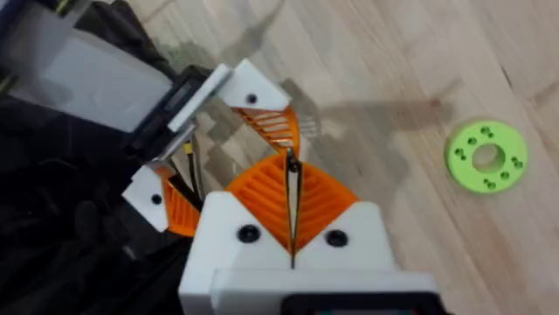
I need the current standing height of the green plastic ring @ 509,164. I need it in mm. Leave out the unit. 21
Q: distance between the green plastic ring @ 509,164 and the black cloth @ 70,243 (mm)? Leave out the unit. 1725
